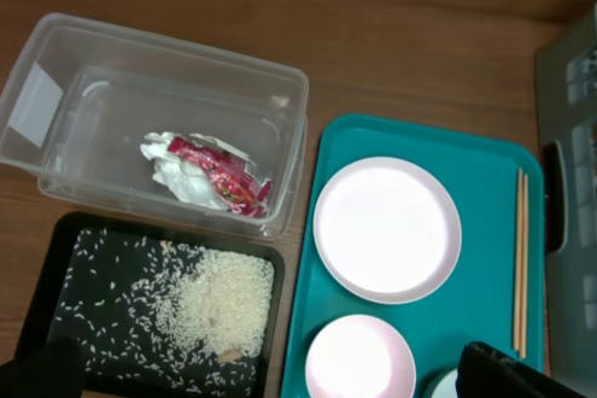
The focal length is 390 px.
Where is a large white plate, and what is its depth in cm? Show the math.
Position in the image: (387, 227)
Opposite edges: (314, 230), (460, 230)
Size in the image = 460 − 314 = 146 px
Physical size ≈ 18.3 cm
Distance = focal length × physical size / size in the image = 390 × 18.3 / 146 = 48.9 cm
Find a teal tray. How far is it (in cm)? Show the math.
Position in the image: (462, 315)
Opposite edges: (299, 270), (541, 301)
Size in the image = √((541 − 299)² + (301 − 270)²) = 244 px
Physical size ≈ 30.4 cm
Distance = focal length × physical size / size in the image = 390 × 30.4 / 244 = 48.6 cm
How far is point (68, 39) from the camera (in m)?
0.454
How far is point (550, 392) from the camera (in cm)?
6.8
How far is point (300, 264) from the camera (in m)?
0.477
